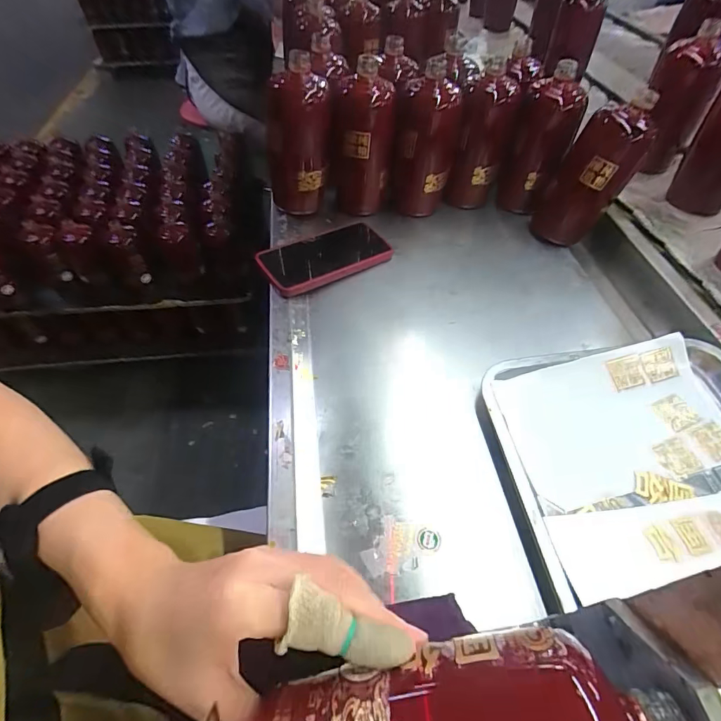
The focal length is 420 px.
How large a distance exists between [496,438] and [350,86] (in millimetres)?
482

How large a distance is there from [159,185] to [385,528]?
1.093 meters

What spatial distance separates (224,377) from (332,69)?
0.907 meters

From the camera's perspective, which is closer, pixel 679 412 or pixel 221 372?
pixel 679 412

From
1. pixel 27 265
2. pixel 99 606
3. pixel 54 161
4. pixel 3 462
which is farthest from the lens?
pixel 54 161

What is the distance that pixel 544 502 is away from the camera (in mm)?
359

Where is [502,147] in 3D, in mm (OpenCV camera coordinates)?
(210, -315, 613)

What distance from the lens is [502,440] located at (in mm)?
381

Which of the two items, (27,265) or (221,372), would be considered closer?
(27,265)

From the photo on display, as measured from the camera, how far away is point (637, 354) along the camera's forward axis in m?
0.435

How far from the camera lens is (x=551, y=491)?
1.198 feet

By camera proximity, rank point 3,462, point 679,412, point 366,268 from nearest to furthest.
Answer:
point 3,462
point 679,412
point 366,268

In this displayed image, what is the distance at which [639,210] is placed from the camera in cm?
61.1

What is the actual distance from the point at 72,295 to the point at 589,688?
1221 millimetres

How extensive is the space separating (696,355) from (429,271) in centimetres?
30.7

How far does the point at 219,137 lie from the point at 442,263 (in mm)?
1218

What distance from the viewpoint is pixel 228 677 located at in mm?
215

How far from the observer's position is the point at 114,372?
1.230 metres

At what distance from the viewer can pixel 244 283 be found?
3.398 ft

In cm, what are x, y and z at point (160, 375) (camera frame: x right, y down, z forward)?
(-58.8, 4.3, 124.4)

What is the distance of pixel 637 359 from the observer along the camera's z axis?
43.3cm

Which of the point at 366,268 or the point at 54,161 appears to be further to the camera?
the point at 54,161

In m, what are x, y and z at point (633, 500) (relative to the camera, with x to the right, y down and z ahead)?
(0.234, 0.120, 0.363)
